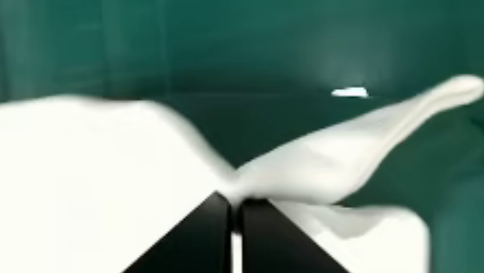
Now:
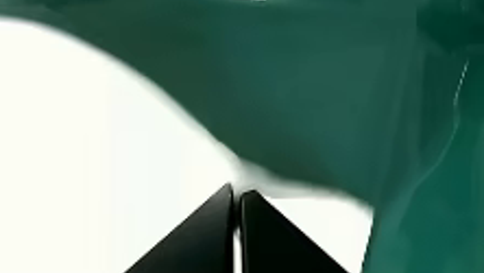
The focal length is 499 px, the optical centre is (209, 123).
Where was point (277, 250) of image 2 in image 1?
on the gripper
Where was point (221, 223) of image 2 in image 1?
on the gripper
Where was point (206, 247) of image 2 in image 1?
on the gripper
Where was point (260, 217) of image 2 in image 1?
on the gripper
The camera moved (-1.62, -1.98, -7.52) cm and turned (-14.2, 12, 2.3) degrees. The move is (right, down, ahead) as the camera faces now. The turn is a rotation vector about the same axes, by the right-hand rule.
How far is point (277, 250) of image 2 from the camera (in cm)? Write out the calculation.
In image 1: it moves with the camera, so can't triangulate
Depth by eye ≈ 11.5 cm
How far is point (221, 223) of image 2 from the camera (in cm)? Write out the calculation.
In image 1: it moves with the camera, so can't triangulate
Depth by eye ≈ 13.3 cm
